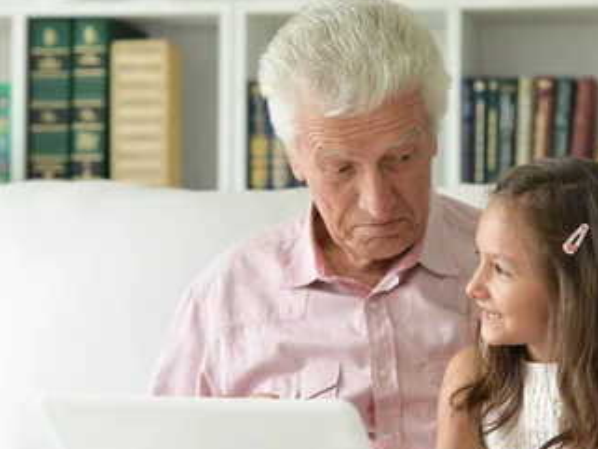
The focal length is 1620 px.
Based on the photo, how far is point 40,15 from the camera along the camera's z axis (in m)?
3.18

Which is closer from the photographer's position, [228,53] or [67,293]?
[67,293]

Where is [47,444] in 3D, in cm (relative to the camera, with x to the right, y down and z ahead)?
(-34, 30, 218)

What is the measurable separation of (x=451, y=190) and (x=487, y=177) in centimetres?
76

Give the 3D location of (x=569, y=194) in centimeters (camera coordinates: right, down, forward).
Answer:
(30, -3, 178)

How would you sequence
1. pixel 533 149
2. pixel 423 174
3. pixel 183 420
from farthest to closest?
pixel 533 149, pixel 423 174, pixel 183 420

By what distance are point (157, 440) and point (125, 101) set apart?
169cm

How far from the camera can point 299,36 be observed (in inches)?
79.5

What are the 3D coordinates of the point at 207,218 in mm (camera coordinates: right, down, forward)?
(-126, -8, 2251)

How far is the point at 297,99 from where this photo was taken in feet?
6.62

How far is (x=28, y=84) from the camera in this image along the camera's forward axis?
3187mm

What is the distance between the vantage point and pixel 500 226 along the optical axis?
5.89ft

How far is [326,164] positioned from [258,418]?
0.59 meters

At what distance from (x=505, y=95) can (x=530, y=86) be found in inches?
1.9

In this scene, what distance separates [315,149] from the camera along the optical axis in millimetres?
1997

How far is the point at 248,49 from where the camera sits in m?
3.14

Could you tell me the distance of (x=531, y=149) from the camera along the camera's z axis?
3.02m

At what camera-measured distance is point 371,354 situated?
1.96 metres

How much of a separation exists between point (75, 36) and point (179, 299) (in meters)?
1.12

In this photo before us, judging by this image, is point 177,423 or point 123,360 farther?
point 123,360

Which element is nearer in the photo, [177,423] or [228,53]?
[177,423]

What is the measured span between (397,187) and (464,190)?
0.31 meters

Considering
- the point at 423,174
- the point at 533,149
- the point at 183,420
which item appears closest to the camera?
the point at 183,420
